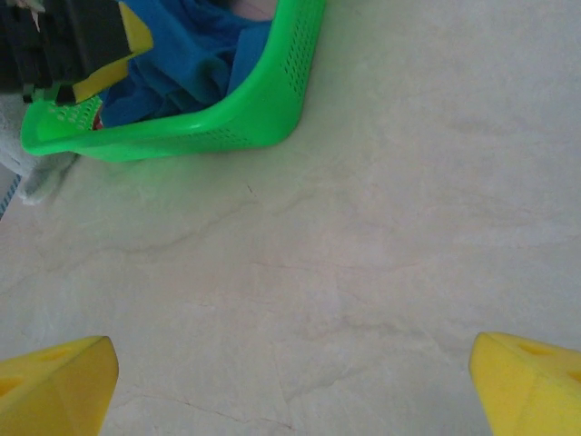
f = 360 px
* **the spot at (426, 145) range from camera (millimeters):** 267
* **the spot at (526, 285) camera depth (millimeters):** 206
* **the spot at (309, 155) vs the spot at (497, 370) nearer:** spot at (497, 370)
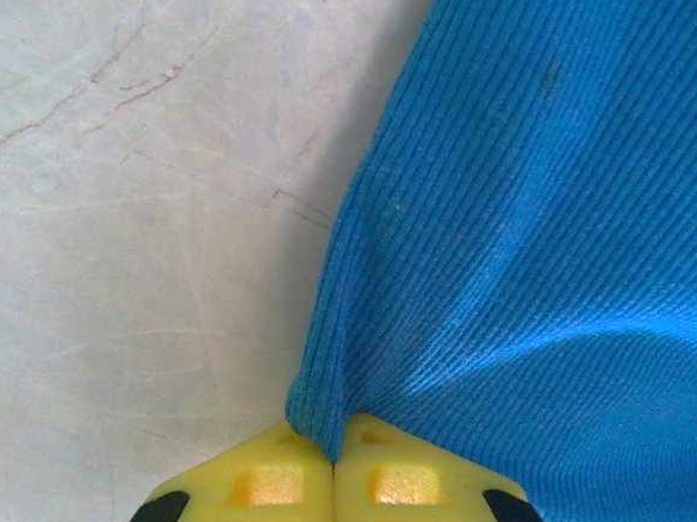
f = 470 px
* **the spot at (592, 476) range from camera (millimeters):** 113
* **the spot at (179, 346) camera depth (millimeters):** 82
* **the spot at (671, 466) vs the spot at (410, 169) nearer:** spot at (410, 169)
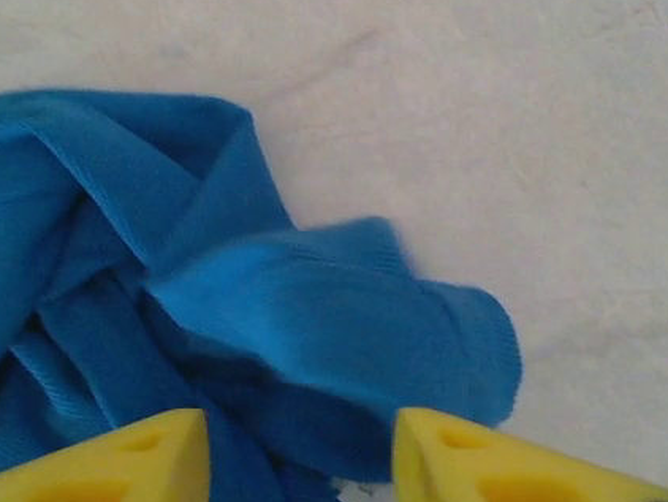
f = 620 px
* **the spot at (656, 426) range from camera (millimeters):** 217
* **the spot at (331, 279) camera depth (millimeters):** 148
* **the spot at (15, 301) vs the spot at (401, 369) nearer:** spot at (401, 369)
